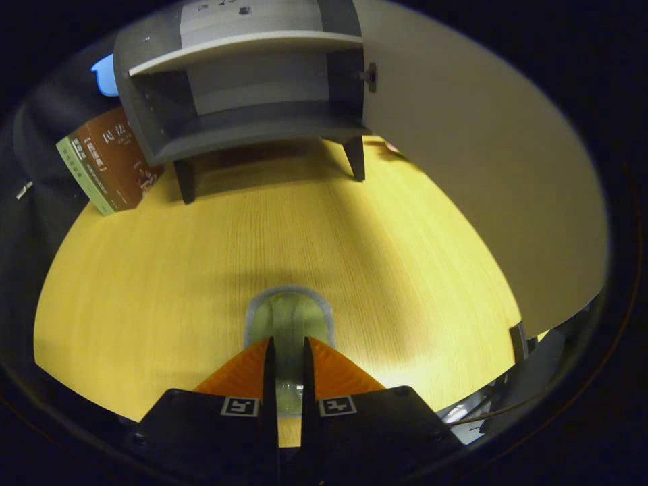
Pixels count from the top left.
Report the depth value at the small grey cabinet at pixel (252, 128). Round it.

28cm.

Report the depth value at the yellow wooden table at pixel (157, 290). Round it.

23cm.

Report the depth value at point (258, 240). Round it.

28cm.

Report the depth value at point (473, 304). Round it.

23cm.

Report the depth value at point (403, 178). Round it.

39cm.

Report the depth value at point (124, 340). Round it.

17cm.

